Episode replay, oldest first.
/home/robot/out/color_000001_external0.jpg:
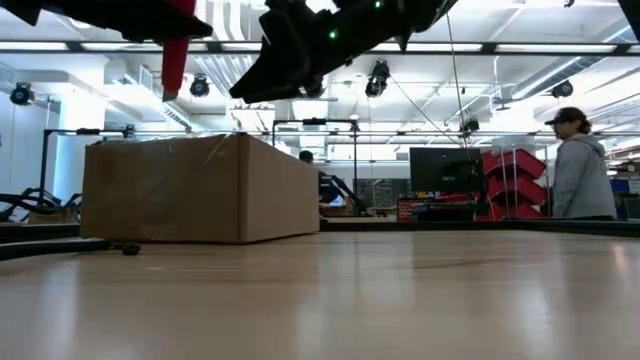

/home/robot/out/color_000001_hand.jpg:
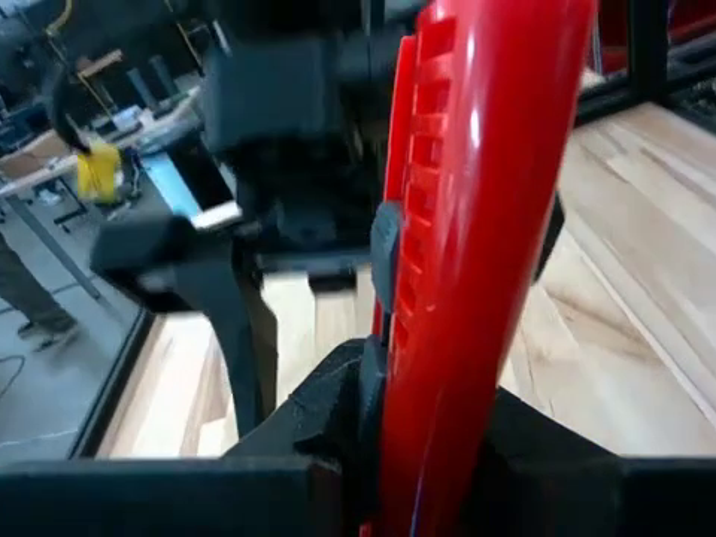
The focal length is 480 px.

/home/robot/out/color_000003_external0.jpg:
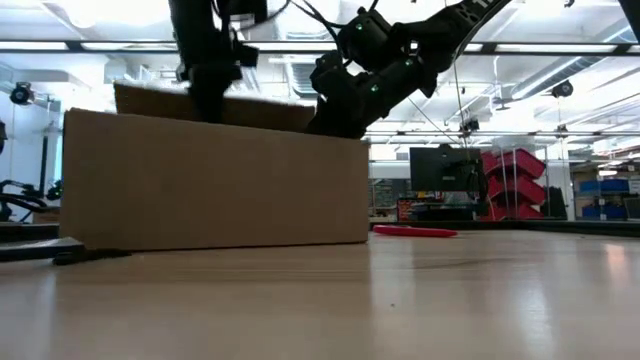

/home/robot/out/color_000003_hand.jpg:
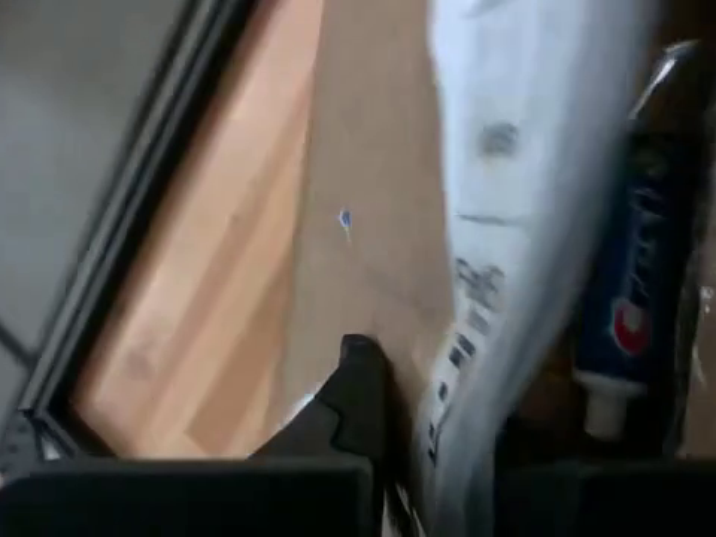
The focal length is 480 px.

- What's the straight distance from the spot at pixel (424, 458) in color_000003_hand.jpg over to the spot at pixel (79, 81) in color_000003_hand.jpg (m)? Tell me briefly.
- Somewhere around 1.685 m.
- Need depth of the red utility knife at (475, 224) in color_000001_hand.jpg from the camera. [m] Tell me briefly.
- It's 0.053 m away.
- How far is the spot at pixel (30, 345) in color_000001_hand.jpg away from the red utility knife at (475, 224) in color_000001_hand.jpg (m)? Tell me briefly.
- They're about 3.195 m apart.
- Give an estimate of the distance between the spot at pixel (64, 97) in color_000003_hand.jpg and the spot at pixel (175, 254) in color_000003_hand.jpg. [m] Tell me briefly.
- 1.434 m or so.
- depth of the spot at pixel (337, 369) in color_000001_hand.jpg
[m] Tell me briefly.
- 0.087 m from the camera.
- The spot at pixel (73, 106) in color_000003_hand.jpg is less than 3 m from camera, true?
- yep
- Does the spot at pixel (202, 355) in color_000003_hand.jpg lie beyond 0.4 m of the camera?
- nope
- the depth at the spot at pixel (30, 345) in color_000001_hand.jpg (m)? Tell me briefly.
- About 2.624 m from the camera.
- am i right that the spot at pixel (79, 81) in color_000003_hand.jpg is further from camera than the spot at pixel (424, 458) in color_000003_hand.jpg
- yep
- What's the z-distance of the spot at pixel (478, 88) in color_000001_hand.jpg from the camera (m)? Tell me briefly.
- It's about 0.049 m away.
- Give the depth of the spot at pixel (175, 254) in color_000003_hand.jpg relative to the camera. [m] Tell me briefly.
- About 0.324 m.
